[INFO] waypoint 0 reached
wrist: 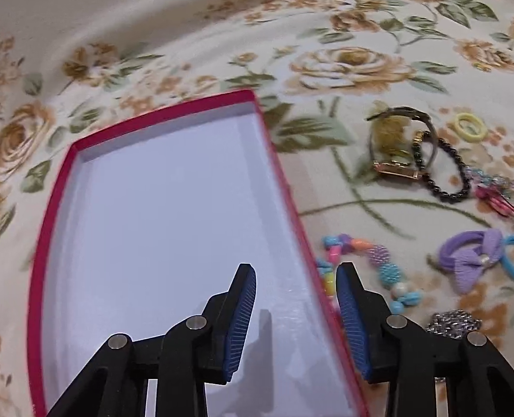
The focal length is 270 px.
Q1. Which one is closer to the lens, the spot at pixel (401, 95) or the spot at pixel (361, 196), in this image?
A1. spot at pixel (361, 196)

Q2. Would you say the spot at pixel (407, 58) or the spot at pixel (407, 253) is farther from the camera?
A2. spot at pixel (407, 58)

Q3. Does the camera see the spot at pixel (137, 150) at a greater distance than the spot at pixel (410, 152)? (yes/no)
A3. Yes.

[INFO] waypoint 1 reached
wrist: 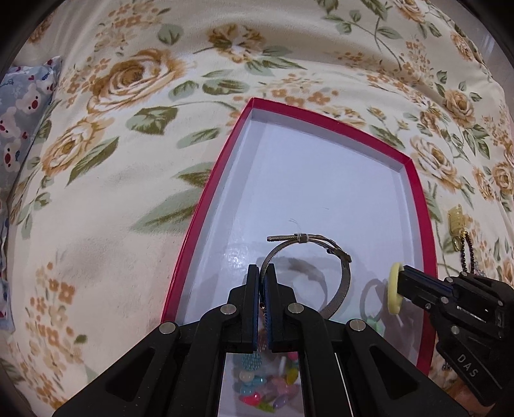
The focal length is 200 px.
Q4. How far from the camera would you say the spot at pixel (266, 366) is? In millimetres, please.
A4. 104

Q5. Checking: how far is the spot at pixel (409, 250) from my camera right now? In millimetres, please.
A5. 164

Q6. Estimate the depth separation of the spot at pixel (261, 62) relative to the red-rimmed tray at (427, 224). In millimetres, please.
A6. 111

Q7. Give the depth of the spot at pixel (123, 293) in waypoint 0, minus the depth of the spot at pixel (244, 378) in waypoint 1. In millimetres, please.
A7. 75

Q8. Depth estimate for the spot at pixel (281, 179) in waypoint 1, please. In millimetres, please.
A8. 174

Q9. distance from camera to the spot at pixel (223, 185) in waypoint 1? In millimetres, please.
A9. 159

